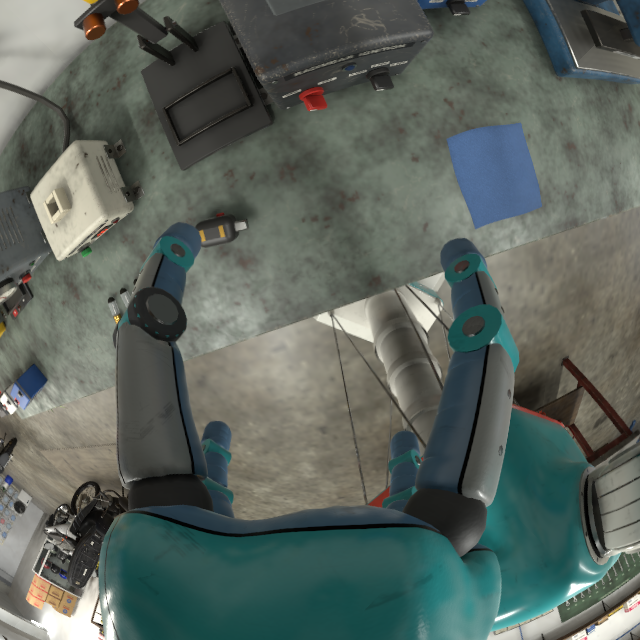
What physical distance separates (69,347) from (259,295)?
529 millimetres

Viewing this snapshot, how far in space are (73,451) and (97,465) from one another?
1.165ft

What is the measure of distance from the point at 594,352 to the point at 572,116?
214.5 cm

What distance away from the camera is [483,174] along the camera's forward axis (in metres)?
0.357

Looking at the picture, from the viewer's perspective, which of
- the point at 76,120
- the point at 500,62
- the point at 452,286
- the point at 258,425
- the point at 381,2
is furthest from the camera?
the point at 258,425

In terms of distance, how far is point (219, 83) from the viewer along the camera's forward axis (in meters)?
0.293

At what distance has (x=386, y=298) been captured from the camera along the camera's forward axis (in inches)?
38.82

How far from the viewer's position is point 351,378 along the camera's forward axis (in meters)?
1.578

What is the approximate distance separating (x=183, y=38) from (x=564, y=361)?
2.376 metres

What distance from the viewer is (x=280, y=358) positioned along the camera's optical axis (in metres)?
1.520

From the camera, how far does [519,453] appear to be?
9.71 inches

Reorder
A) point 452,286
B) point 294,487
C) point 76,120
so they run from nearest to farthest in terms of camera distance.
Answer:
point 452,286 → point 76,120 → point 294,487

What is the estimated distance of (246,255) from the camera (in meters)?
0.428

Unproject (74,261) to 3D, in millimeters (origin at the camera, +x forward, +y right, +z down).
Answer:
(425, -486, -116)

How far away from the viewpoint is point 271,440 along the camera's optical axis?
185.2cm

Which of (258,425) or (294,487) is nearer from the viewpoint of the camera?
(258,425)

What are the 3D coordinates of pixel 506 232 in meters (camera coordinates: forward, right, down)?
(0.398, 0.308, -0.144)

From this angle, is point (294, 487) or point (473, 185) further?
point (294, 487)

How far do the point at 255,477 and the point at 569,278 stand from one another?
265.3 cm

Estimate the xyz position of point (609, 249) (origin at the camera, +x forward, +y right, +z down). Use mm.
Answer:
(1145, 1825, -445)

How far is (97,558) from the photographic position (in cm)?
167.8

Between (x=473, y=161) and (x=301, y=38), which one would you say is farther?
(x=473, y=161)

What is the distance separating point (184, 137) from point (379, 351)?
74.4cm
